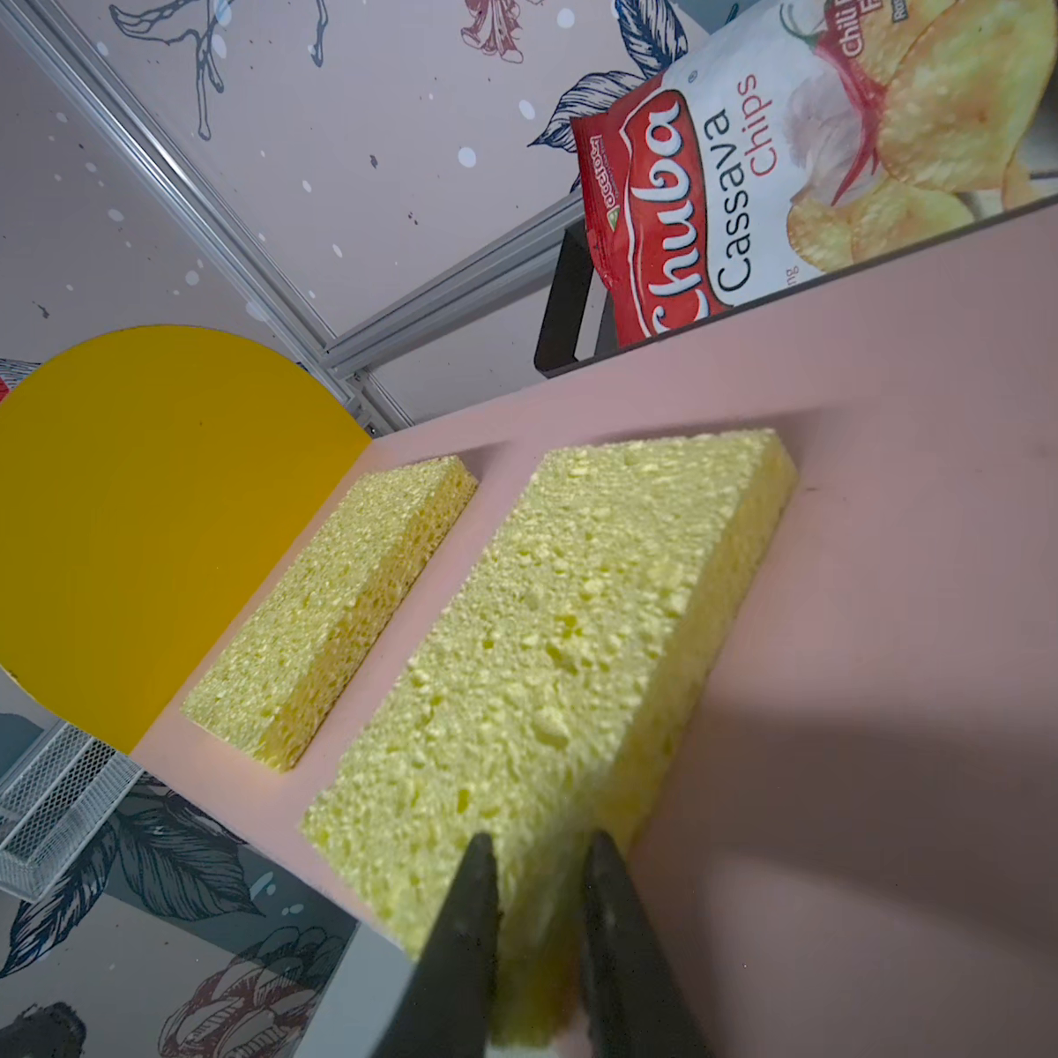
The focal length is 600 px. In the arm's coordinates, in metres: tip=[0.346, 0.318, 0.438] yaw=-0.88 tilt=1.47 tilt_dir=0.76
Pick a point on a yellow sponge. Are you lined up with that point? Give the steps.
Yellow sponge: at (262, 699)
Spot straight below the gripper: (532, 860)
Error right in the image ≈ -0.106 m
Error up in the image ≈ 0.080 m
Image right, in the arm's axes = (cos(yaw), sin(yaw)) = (cos(-0.88), sin(-0.88)) = (0.637, -0.771)
Image up, in the arm's axes = (-sin(yaw), cos(yaw)) = (0.771, 0.637)
Move = error right × image right + error up × image up = -0.106 × (0.637, -0.771) + 0.080 × (0.771, 0.637) = (-0.006, 0.133) m
Goal = tip + move = (0.346, 0.318) + (-0.006, 0.133) = (0.340, 0.451) m
Distance to move = √((-0.006)² + 0.133²) = 0.133 m
Lined up (within 0.02 m)? 0.133 ≥ 0.02, so no
